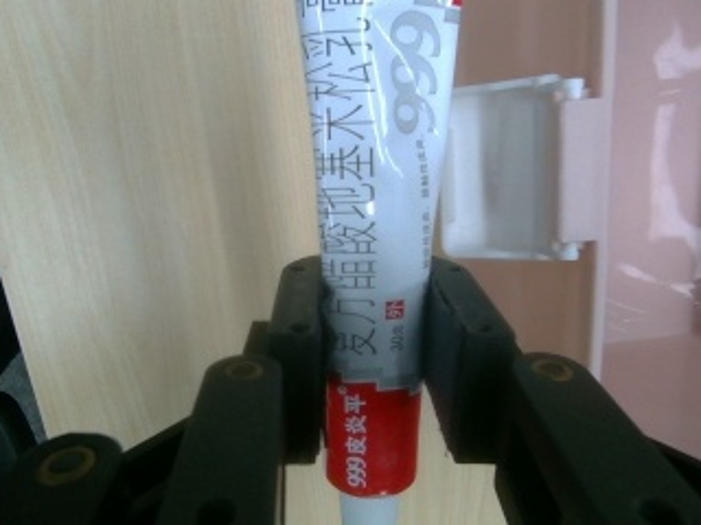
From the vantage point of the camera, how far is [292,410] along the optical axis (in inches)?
3.01

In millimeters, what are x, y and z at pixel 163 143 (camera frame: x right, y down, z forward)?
(-88, -56, 218)

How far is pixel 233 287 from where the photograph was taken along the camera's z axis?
0.784 feet

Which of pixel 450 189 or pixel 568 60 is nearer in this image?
pixel 568 60

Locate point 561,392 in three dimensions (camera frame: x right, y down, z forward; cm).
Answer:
(2.9, 1.8, 6.6)

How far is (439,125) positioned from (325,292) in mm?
36

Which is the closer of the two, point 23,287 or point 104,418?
point 23,287

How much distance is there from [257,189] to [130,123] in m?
0.065

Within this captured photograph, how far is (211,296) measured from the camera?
0.784 feet

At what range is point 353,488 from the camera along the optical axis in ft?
0.331

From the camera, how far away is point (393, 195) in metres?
0.083

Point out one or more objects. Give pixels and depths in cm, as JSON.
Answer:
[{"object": "white latch", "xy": [509, 173], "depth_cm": 12.6}]

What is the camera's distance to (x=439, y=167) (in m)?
0.085

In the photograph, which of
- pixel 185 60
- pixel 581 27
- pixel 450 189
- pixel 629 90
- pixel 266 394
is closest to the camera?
pixel 266 394

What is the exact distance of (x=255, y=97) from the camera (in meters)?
0.217

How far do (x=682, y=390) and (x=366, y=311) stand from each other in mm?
277

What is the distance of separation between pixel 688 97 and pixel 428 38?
22.3cm

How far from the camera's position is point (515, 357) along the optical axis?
0.241 feet
